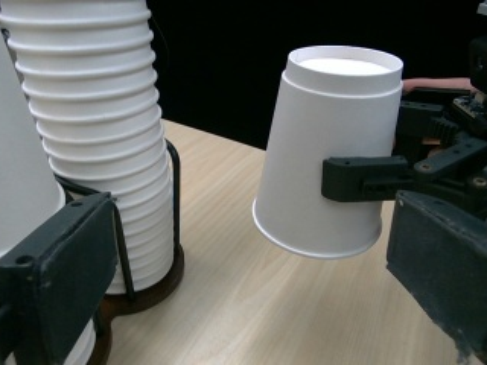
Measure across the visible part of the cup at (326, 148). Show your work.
Real size ≈ 12.8 cm
Endpoints: (311, 255), (342, 46)
Size in pixels = sqrt((342 - 311)^2 + (255 - 46)^2) = 211 px
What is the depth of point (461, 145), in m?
0.170
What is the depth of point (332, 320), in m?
0.289
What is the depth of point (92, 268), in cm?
8.2
